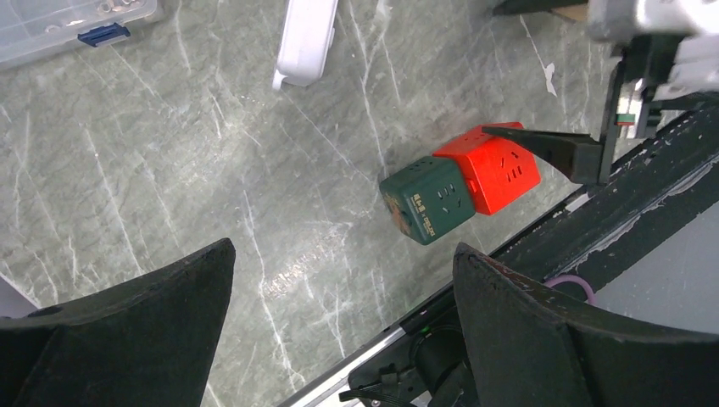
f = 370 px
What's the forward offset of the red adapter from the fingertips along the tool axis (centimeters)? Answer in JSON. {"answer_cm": 13.6}
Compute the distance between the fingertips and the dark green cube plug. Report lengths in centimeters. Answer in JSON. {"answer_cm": 16.2}
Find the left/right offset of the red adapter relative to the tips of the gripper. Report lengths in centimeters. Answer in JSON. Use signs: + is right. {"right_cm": 12.0}
